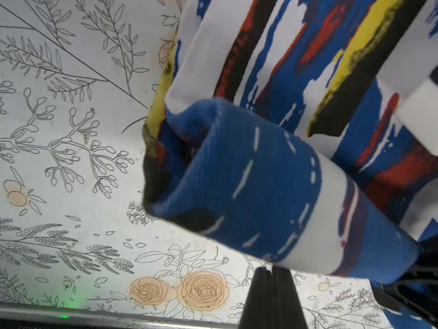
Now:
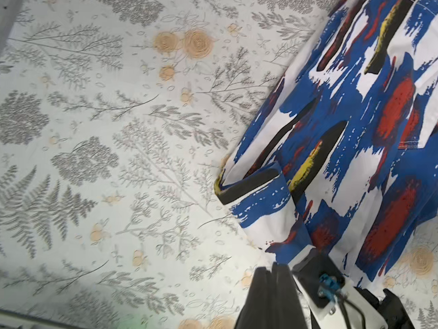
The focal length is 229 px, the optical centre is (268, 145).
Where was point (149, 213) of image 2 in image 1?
[2, 105]
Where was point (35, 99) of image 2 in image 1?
out of view
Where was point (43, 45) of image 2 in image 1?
out of view
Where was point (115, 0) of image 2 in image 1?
out of view
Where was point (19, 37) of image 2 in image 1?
out of view
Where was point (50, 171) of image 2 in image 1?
out of view
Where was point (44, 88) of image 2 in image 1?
out of view
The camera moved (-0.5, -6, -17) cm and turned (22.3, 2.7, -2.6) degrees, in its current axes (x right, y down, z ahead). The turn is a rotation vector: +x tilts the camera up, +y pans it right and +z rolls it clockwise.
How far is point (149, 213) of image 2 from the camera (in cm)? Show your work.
Match in image 1: (2, 105)
Lens distortion: small
With the camera's turn undone = (2, 105) rotated by (-22.3, -2.7, 2.6) degrees = (-24, 182)
Shift in x = -24 − 149 = -173 px
Pixels from centre = -24 − 268 = -292 px
Depth = (focal length × move right − pixels from centre × move ahead) ÷ shift = (229 × (-0.5) − (-292) × (-17)) ÷ (-173) = (-114.5 − 4964) ÷ (-173) = -5078.5 ÷ (-173) = 29.4 cm
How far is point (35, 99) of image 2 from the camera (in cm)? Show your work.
Match in image 1: out of view, so can't triangulate
Depth by eye ≈ 28.3 cm
